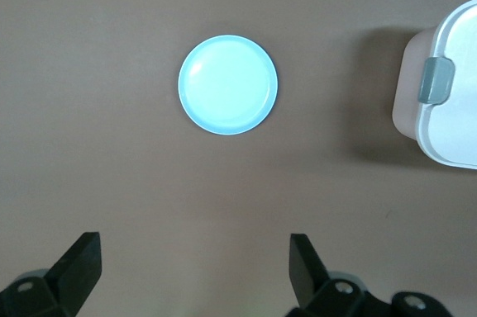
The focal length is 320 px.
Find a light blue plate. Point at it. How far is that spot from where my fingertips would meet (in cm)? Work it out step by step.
Where the fingertips would meet: pixel (194, 251), depth ≈ 16.4 cm
Light blue plate: pixel (227, 85), depth ≈ 61.2 cm
Forward = object depth - fingertip depth = 61.2 - 16.4 = 44.8 cm
Right of the fingertips ≈ 3.4 cm
Down from the fingertips ≈ -14.9 cm
Distance = sqrt(forward^2 + right^2 + down^2) = sqrt(44.8^2 + 3.4^2 + (-14.9)^2) = 47.3 cm
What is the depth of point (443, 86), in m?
0.444
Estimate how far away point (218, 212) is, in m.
0.659
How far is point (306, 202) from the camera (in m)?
0.646
